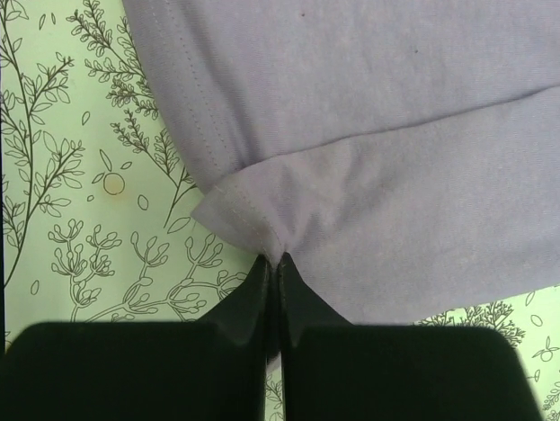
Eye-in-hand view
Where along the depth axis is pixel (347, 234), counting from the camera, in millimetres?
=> 148 millimetres
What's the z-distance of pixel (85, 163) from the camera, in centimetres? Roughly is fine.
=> 14 centimetres
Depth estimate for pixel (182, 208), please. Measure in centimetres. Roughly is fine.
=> 15 centimetres
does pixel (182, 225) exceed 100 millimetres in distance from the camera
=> Yes
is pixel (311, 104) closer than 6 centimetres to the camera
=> No
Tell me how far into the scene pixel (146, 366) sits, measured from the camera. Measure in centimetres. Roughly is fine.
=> 3 centimetres
